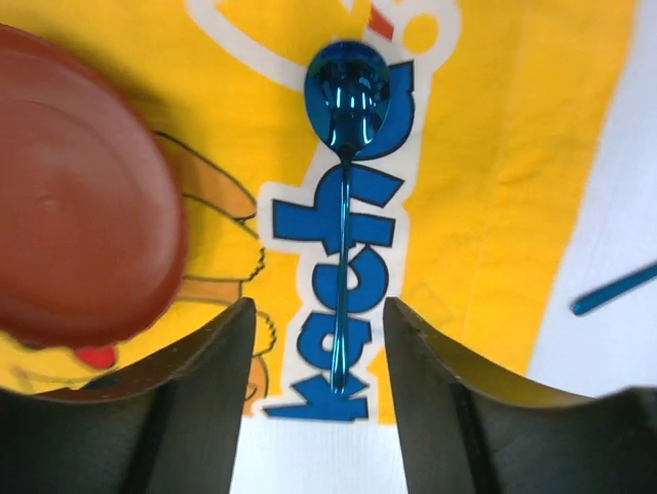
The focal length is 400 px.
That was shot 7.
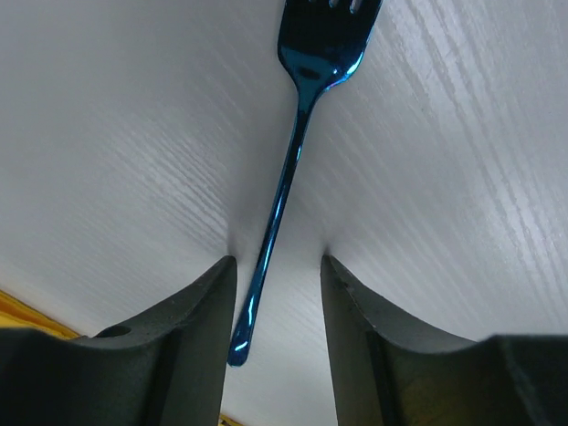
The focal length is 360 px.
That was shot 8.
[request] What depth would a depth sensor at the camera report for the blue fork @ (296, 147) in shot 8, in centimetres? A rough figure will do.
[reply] About 12cm.
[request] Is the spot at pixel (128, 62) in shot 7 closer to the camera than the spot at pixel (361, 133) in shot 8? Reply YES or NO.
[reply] NO.
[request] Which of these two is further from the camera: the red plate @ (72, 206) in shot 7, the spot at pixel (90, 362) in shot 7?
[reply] The spot at pixel (90, 362) in shot 7.
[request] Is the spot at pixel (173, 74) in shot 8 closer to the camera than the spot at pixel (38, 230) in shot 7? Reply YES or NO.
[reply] YES.
